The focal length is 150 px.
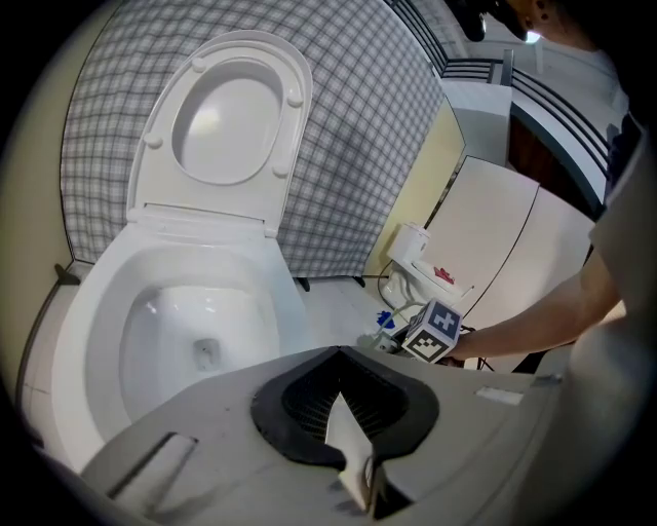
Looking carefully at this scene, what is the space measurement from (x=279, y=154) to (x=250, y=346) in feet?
1.557

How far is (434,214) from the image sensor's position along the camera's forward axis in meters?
1.468

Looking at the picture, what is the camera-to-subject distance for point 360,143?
658mm

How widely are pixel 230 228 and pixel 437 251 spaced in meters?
1.767

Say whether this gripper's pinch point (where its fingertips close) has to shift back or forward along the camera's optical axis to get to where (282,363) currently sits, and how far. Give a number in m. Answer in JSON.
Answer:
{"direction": "back", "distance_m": 0.028}

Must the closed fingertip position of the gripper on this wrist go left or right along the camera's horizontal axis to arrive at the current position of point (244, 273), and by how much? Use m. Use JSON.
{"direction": "left", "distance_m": 0.198}

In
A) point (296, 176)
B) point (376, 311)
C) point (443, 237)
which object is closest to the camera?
point (296, 176)

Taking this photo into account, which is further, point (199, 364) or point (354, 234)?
point (354, 234)

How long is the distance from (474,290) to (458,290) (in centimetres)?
52.0

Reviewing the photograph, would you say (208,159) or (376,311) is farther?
(376,311)

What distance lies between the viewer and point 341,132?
1.907 feet

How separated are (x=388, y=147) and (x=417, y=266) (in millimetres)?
824

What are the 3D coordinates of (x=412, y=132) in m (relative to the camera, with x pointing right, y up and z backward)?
(0.524, 0.858, -0.750)

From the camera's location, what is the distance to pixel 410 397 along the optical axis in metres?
0.046

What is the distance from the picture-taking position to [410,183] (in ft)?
3.337

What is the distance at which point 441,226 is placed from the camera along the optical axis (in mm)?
1418

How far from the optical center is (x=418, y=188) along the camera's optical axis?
110.1 cm

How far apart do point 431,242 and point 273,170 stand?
66.74 inches

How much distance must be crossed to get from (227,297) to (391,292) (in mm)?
1252

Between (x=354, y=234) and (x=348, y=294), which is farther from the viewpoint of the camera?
(x=348, y=294)

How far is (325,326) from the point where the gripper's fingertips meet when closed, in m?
0.736

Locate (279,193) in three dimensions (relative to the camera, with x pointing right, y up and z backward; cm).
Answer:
(-13.3, 18.6, -37.2)

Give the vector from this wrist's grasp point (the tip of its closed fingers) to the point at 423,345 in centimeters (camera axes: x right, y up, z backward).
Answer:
(14.1, -7.8, -10.2)

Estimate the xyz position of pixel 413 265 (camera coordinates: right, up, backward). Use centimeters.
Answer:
(62.0, -0.6, -109.0)

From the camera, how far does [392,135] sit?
70.7cm

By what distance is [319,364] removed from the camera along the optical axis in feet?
0.262

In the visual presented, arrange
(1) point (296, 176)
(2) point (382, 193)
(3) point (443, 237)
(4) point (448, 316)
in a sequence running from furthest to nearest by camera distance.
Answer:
(3) point (443, 237) > (2) point (382, 193) > (1) point (296, 176) > (4) point (448, 316)
